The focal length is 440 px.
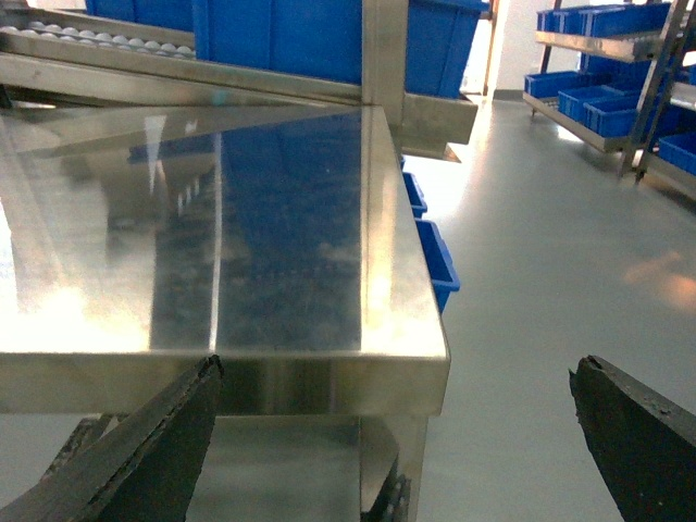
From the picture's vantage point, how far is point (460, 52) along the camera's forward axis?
718 mm

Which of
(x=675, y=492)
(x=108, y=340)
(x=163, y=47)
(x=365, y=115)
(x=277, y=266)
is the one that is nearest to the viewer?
(x=675, y=492)

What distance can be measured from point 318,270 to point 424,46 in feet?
1.97

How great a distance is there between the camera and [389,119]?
69.0 cm

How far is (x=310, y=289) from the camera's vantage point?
23.8 centimetres

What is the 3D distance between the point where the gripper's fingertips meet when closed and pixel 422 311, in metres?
0.12

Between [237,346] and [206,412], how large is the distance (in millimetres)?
107

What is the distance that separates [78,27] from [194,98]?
0.64m

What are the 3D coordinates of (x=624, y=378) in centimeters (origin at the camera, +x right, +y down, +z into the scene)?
(5.6, 2.2, 8.9)

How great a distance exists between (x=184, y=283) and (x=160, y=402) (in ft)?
0.57

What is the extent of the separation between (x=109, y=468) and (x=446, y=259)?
3.472ft

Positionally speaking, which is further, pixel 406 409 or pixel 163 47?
pixel 163 47

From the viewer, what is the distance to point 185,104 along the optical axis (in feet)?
2.27

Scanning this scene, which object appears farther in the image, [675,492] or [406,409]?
[406,409]

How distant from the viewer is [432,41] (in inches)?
27.86

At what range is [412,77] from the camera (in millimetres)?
736

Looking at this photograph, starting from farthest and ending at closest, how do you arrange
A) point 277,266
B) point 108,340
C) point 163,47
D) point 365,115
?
point 163,47
point 365,115
point 277,266
point 108,340

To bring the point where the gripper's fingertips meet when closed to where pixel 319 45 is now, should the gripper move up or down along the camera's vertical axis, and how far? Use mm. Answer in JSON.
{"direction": "up", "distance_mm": 398}

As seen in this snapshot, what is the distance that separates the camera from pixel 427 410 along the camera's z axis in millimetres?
212

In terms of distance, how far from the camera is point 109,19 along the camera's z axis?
108.1 cm

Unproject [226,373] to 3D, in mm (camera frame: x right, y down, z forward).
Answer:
(-59, 47, 197)

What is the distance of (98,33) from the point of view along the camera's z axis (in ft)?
3.41

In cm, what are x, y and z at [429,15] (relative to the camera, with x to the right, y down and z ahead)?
(11.6, -40.9, 68.8)

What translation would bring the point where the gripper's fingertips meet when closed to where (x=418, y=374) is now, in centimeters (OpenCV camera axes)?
(2.0, 2.5, 9.9)

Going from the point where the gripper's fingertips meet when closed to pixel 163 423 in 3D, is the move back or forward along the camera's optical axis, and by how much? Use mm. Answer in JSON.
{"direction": "back", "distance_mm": 25}

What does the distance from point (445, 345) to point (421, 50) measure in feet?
2.14

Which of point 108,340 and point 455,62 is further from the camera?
point 455,62
